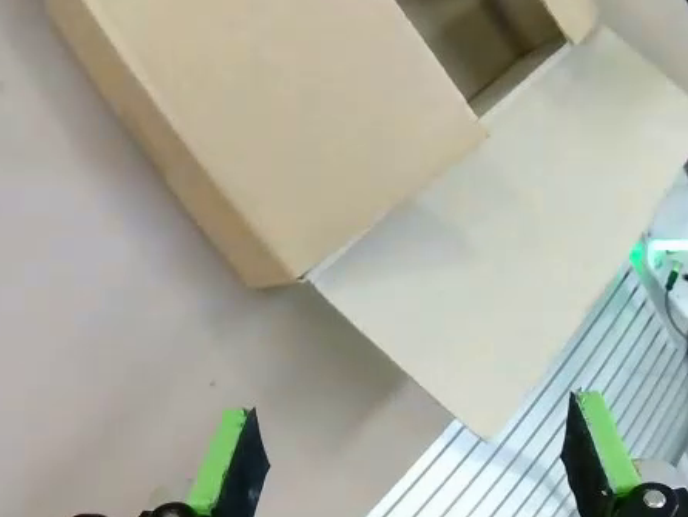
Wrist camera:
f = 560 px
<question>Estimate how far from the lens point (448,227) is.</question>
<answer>0.319 metres.</answer>
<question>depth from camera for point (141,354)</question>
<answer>0.349 metres.</answer>
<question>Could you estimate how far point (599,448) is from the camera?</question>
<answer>0.106 metres.</answer>
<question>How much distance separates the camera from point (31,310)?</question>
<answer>0.322 metres.</answer>
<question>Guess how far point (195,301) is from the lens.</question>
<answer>0.367 metres.</answer>
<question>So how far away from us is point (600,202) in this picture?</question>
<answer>0.345 metres.</answer>
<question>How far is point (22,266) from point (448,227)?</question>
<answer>0.269 metres.</answer>
